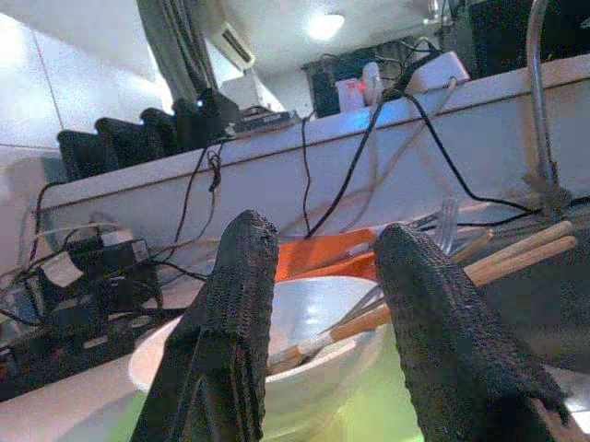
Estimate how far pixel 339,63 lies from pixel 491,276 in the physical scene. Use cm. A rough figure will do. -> 58 centimeters
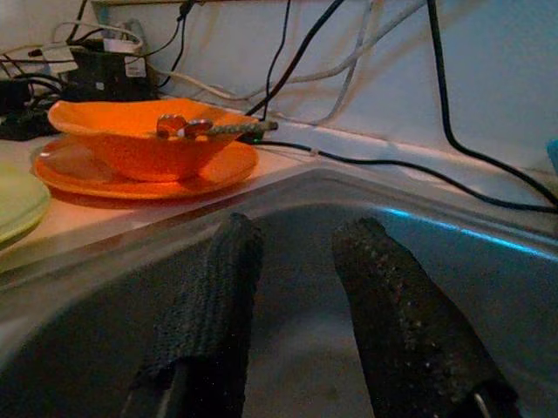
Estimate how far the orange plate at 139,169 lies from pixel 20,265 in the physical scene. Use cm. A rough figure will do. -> 13 centimeters
